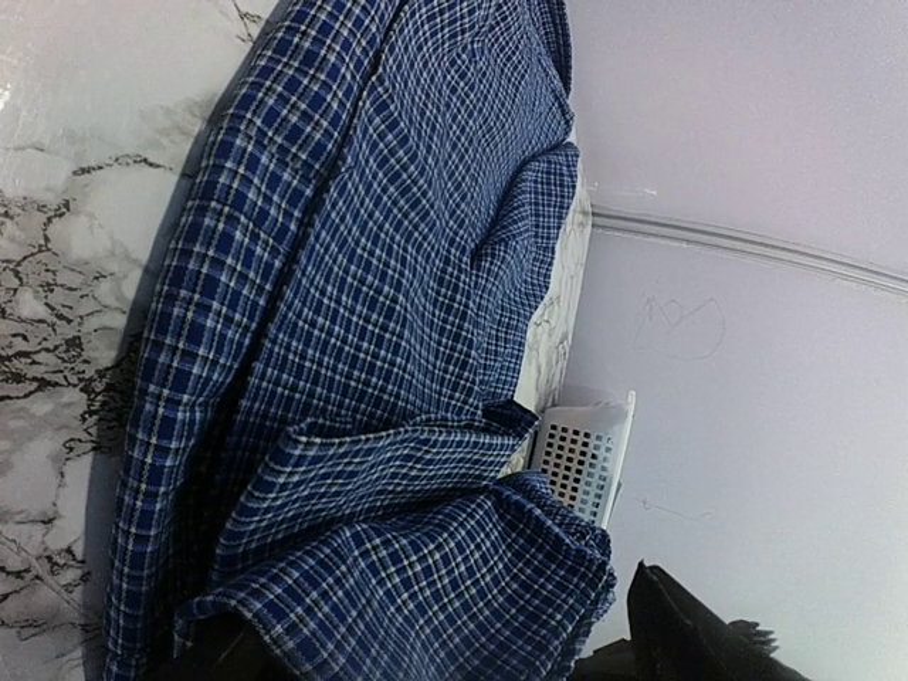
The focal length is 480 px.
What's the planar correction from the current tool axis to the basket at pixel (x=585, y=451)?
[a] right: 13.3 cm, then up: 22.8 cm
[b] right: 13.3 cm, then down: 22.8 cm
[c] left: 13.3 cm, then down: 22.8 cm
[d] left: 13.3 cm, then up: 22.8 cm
b
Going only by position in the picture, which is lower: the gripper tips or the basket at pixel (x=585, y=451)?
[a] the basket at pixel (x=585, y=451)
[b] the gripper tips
b
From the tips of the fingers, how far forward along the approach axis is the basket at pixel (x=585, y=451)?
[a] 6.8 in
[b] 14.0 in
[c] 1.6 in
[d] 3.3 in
b
